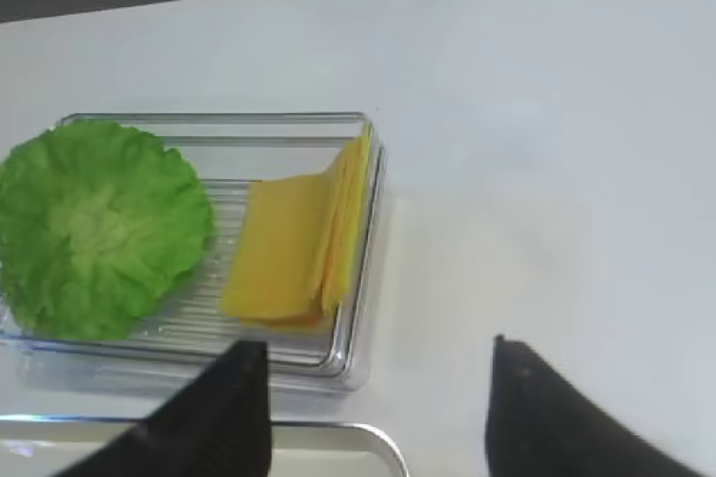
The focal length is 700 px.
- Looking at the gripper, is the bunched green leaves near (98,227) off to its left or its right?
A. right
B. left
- B. left
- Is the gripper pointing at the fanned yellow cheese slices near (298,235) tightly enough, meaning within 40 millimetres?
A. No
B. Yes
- A. No
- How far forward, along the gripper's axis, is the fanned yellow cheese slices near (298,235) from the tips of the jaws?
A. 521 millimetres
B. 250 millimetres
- B. 250 millimetres
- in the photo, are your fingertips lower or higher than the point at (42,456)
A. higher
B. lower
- A. higher
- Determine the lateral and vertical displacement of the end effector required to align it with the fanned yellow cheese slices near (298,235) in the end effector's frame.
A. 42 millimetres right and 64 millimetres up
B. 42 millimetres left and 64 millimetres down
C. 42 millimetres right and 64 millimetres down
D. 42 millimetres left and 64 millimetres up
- B. 42 millimetres left and 64 millimetres down
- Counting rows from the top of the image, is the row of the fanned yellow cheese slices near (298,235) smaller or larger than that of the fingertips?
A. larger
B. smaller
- B. smaller
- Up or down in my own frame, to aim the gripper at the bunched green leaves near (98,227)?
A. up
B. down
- B. down
